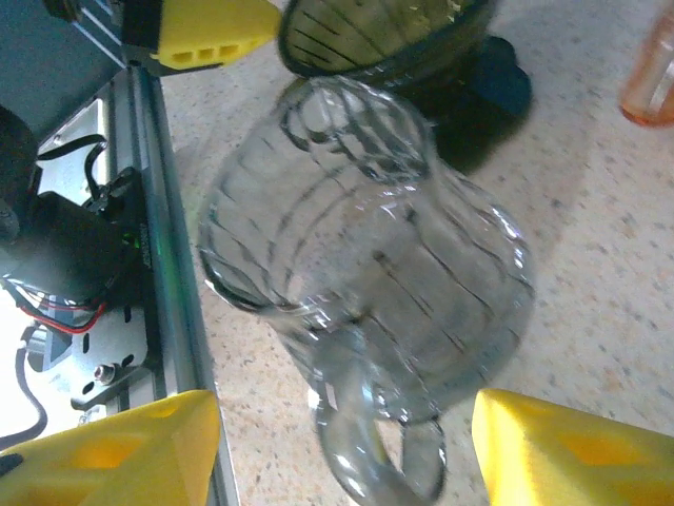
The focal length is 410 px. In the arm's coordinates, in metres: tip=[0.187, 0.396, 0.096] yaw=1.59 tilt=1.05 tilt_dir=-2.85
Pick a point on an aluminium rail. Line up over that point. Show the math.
Aluminium rail: at (169, 306)
Where the gripper would land: (441, 445)
Offset right in the image: about -0.164 m
Offset up in the image: about 0.091 m
Image right, in the arm's axes = (cos(yaw), sin(yaw)) = (cos(1.59), sin(1.59)) = (-0.019, 1.000)
Image up, in the arm's axes = (-sin(yaw), cos(yaw)) = (-1.000, -0.019)
Move = offset right * image right + offset up * image up = -0.164 * (-0.019, 1.000) + 0.091 * (-1.000, -0.019) = (-0.088, -0.166) m
Goal = tip + move = (0.187, 0.396) + (-0.088, -0.166) = (0.099, 0.230) m
Distance to move = sqrt((-0.088)^2 + (-0.166)^2) = 0.188 m
Lined up already (within 0.02 m)? 0.188 >= 0.02, so no
